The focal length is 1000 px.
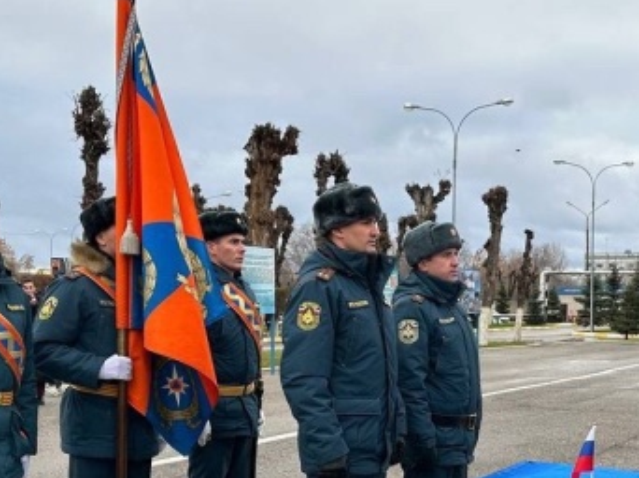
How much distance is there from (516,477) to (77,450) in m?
2.12

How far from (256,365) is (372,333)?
1717 mm

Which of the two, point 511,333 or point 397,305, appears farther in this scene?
point 511,333

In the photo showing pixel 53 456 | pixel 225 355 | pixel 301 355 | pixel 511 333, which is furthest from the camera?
pixel 511 333

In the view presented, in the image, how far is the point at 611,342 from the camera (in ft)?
166

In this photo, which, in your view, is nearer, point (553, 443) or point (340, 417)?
point (340, 417)

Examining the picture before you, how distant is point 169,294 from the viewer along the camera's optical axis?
4.81 metres

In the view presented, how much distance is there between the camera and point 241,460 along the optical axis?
590 cm

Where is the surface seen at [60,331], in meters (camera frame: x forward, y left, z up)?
(4.89, 1.21, -0.45)

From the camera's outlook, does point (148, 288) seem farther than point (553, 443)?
No

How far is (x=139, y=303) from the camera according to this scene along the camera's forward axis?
192 inches

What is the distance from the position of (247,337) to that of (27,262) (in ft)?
186

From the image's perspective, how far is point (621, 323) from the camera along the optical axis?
5741cm

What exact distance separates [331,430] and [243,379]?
1.65 m

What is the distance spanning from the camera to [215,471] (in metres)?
5.66

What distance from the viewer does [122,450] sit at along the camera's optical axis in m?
4.69

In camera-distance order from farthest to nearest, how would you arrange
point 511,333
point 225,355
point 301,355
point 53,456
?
1. point 511,333
2. point 53,456
3. point 225,355
4. point 301,355

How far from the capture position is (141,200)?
16.0ft

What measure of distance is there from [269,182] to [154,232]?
27239 mm

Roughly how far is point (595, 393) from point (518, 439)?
775 cm

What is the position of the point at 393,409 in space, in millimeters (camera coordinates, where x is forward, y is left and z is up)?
(4542, -338, -789)

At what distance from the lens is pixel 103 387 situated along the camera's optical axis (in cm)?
484

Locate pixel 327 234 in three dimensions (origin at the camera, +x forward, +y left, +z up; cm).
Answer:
(463, -4, 2)
